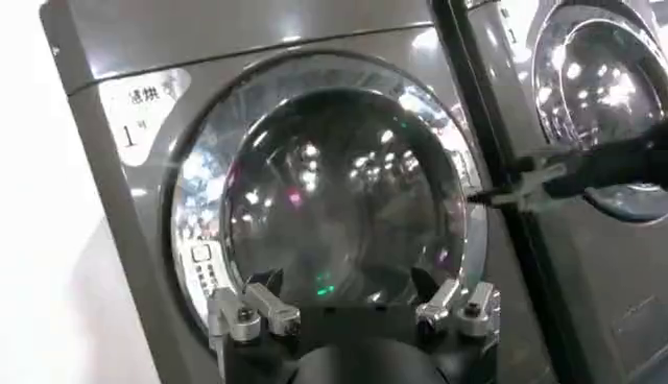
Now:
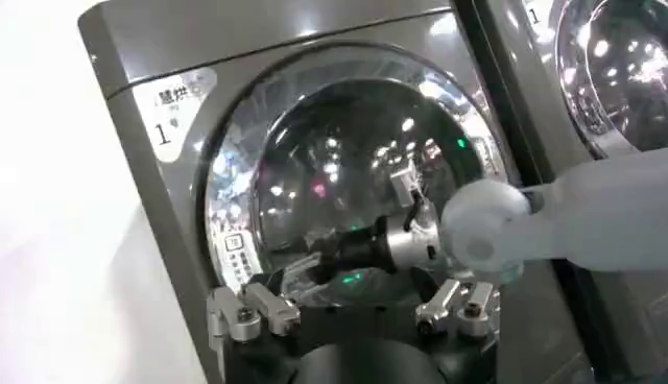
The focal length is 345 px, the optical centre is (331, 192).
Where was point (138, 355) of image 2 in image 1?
[97, 365]
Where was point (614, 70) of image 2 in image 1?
[585, 92]
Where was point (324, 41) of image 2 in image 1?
[306, 48]
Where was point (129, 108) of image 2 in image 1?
[94, 106]
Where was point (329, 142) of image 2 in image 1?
[307, 150]
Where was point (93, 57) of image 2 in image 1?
[55, 50]
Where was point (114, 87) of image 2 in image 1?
[77, 83]
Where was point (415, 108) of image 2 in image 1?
[395, 119]
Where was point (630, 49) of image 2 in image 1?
[600, 73]
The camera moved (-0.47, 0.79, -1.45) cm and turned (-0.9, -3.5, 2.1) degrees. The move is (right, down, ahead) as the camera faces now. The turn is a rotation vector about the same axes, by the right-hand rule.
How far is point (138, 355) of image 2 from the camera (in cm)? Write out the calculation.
Same point in image 1: (97, 365)
Lens distortion: small
Corrected for the turn = (97, 365) rotated by (0.9, 3.5, -2.1) degrees = (134, 360)
Shift in y = 360 - 355 = 5 px, too small to triangulate
Depth by eye ≈ 111.8 cm
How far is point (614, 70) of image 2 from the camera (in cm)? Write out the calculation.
Same point in image 1: (585, 92)
Lens distortion: small
Corrected for the turn = (585, 92) rotated by (0.9, 3.5, -2.1) degrees = (616, 71)
Shift in x = 616 - 614 = 2 px, too small to triangulate
Depth by eye ≈ 87.9 cm
